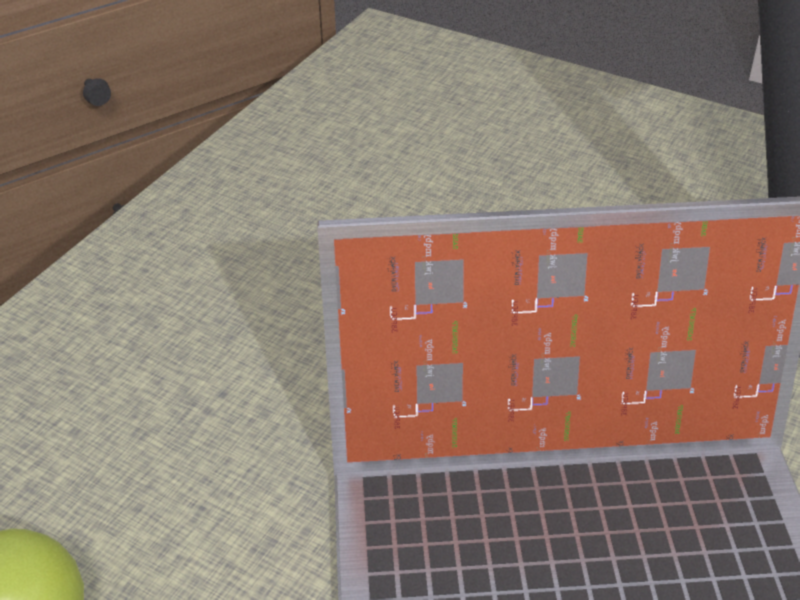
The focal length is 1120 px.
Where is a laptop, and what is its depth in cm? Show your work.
Pixel: (565, 402)
Endpoints: (329, 398), (790, 398)
Apparent size = 790 - 329 = 461 px
True size ~ 30.0 cm
Depth = focal length * true size / apparent size = 1120 * 30.0 / 461 = 72.9 cm
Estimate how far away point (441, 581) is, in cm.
67.3
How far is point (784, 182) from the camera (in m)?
0.753
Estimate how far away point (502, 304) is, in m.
0.677
